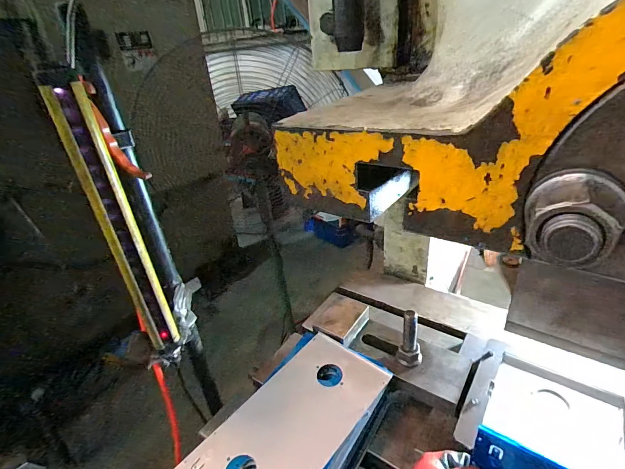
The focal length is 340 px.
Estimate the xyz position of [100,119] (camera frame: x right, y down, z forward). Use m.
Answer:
(-0.237, -0.129, 0.381)

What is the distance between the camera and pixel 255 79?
3.644ft

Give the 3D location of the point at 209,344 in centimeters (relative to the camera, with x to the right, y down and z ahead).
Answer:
(-19.4, 20.6, 64.1)

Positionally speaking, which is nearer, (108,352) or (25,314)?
(25,314)

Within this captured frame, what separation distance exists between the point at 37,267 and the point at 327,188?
212mm

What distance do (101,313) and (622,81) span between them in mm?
475

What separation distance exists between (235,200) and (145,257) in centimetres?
27.2

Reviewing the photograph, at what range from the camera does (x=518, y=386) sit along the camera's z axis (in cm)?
48.7

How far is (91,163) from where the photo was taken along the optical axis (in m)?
0.361

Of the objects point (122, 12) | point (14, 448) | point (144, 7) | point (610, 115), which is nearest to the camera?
point (610, 115)

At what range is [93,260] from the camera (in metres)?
0.340

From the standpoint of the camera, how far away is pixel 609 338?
1.159 feet

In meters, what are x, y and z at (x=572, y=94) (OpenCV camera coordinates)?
(0.107, -0.058, 0.141)

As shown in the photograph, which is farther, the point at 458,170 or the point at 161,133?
the point at 161,133

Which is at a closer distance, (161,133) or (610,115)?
(610,115)

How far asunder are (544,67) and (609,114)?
0.032 m

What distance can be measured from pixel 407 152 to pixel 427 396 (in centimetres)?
45.6

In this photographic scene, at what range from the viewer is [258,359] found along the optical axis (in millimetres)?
743

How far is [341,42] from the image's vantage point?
1.262 ft

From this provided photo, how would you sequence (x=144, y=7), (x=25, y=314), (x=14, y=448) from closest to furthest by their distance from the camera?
(x=25, y=314), (x=14, y=448), (x=144, y=7)

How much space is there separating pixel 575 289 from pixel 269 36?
114.6 centimetres

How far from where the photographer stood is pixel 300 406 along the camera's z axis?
484 mm

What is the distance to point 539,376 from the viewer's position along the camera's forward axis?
50.2 centimetres
